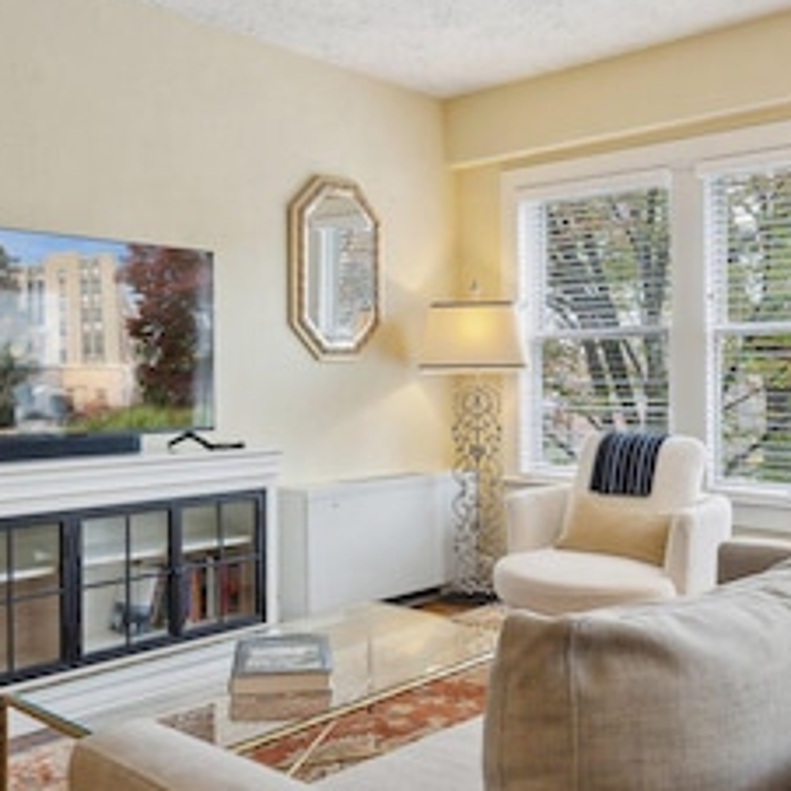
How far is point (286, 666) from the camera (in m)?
2.102
